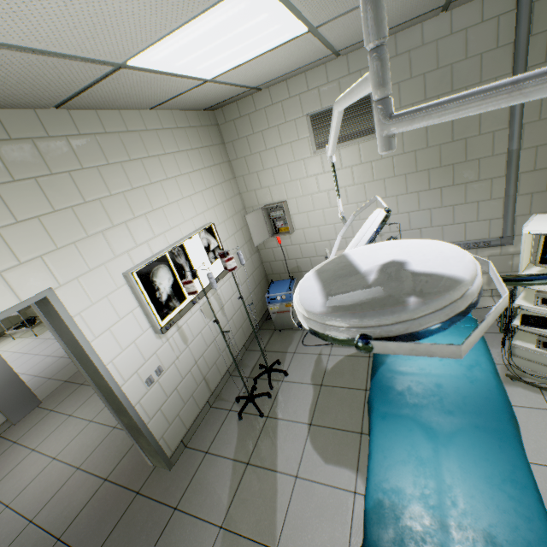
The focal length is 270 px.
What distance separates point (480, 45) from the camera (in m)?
2.70

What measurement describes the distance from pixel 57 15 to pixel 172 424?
3.15 m

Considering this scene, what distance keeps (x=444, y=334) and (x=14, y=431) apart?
18.8ft

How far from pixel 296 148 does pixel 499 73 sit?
2224 mm

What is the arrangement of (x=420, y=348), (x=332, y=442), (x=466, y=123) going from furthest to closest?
(x=466, y=123) > (x=332, y=442) > (x=420, y=348)

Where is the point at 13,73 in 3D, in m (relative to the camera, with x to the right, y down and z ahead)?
(-1.36, -1.05, 1.43)

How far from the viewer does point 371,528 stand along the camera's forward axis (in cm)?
128

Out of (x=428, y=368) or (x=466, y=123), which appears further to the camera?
(x=466, y=123)

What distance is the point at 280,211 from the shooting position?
4.22 m

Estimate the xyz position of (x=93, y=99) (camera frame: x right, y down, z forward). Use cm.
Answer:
(-140, -135, 212)

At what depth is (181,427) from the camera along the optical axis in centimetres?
296

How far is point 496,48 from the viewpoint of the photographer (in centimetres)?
267

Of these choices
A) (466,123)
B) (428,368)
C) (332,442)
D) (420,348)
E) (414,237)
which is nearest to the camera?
(420,348)

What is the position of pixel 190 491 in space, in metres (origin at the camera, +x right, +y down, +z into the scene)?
(-0.77, 2.02, 2.53)

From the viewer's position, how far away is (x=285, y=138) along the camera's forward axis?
376 centimetres

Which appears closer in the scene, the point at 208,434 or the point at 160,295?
the point at 160,295

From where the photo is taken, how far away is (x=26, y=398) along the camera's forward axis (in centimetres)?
424

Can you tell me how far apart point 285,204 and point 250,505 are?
3528 millimetres

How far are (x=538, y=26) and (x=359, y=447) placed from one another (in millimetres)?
4178

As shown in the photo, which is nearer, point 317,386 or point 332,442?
point 332,442

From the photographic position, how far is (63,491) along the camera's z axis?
2898 millimetres

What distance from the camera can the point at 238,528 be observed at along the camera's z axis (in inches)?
85.7

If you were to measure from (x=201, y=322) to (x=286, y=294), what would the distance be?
1.28 m
